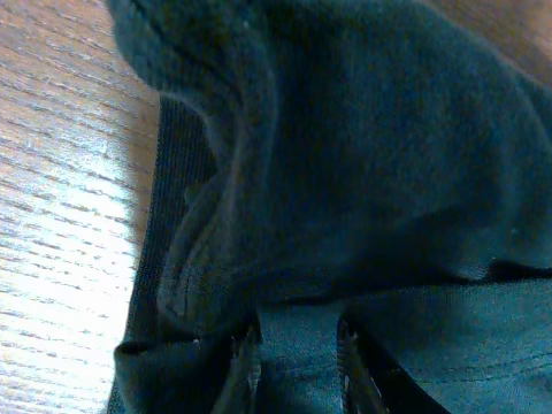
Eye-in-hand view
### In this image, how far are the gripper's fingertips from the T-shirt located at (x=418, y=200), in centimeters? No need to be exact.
about 5 cm

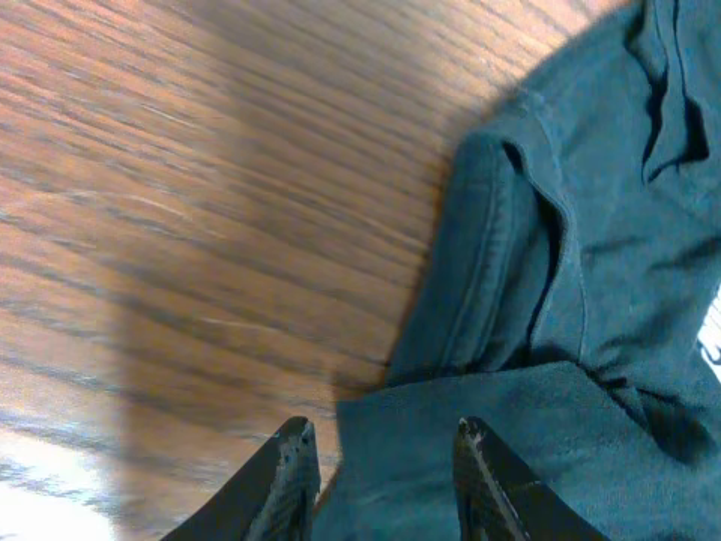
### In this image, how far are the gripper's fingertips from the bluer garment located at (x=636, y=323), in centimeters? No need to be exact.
about 11 cm

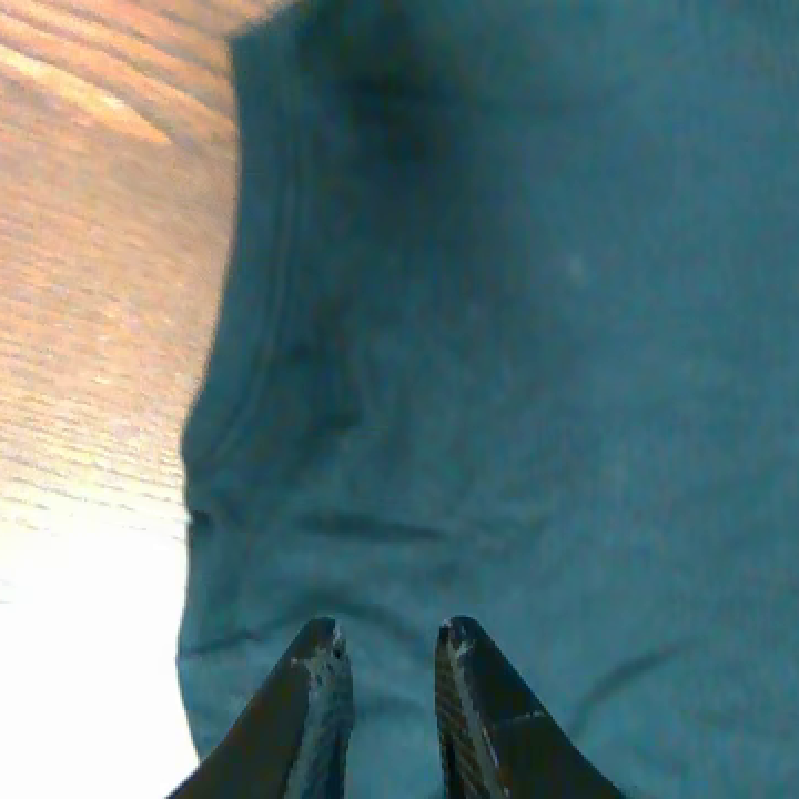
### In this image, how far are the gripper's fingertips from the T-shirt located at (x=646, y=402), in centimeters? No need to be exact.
about 22 cm

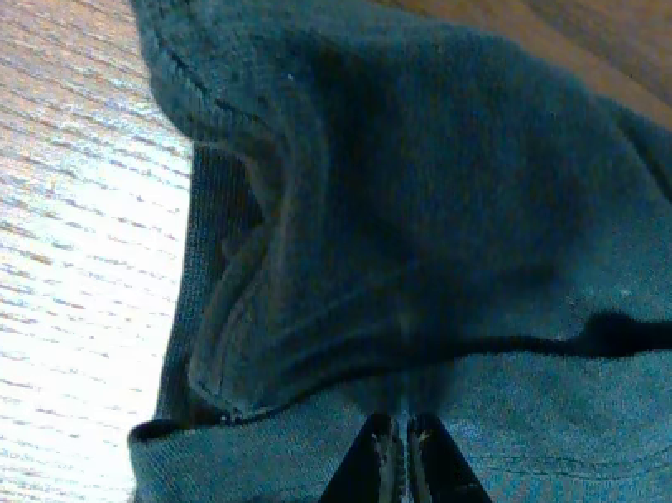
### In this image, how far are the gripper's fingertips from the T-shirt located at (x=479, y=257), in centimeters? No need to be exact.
about 4 cm

